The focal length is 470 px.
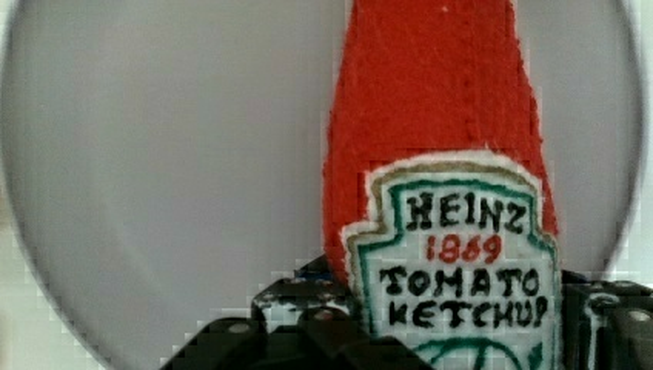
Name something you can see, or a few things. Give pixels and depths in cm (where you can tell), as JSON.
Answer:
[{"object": "ketchup", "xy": [439, 178], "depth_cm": 13.4}, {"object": "plate", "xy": [168, 154]}]

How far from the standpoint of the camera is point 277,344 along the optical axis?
106 mm

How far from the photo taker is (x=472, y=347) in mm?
126

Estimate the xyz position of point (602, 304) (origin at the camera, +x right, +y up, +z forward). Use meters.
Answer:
(0.067, -0.031, 0.118)

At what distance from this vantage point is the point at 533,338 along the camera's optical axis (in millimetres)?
127

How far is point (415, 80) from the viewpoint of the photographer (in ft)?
0.464

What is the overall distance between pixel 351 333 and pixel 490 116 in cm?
7.7

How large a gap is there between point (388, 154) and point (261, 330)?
0.062 m

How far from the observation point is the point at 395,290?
13.0 centimetres

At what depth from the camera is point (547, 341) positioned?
0.125 m

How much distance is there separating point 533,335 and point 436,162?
0.173 ft

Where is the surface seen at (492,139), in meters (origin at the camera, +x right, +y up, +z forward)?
(0.046, 0.012, 0.138)

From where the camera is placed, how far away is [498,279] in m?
0.130

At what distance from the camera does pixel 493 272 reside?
13.1cm

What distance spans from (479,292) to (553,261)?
0.079ft
